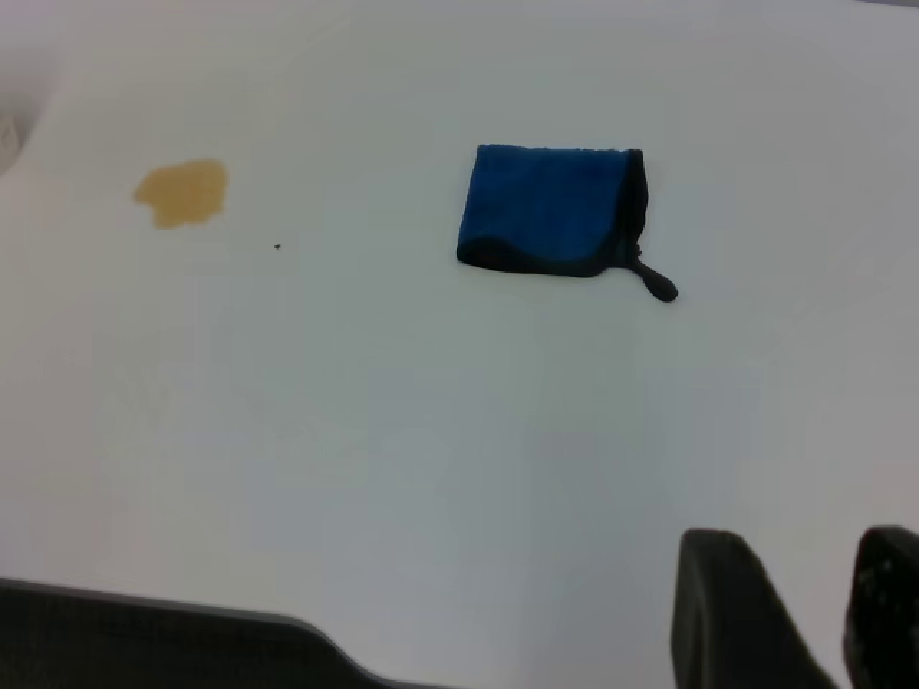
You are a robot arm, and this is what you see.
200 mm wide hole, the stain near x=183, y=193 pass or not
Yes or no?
yes

